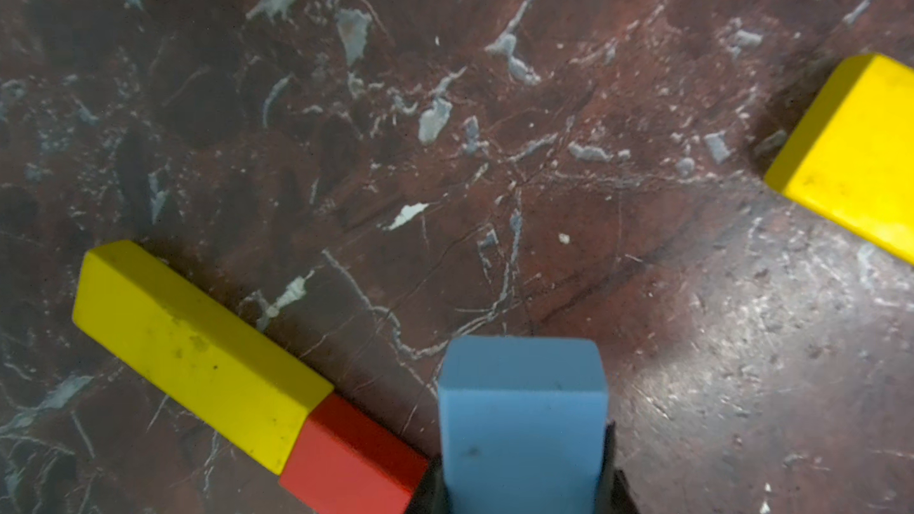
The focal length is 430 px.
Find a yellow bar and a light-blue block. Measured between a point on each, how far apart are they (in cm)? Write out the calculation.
Yellow bar: pixel (199, 353), depth ≈ 13.8 cm
Light-blue block: pixel (521, 388), depth ≈ 7.2 cm
Gap across the image ≈ 10.4 cm
Depth gap = 13.8 - 7.2 = 6.6 cm
Straight-line distance = sqrt(gap across the image^2 + depth gap^2) = sqrt(10.4^2 + 6.6^2) = 12.3 cm
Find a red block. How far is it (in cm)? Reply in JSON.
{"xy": [351, 473], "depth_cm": 13.4}
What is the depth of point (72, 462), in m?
0.188
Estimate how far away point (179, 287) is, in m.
0.146
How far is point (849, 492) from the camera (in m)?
0.117
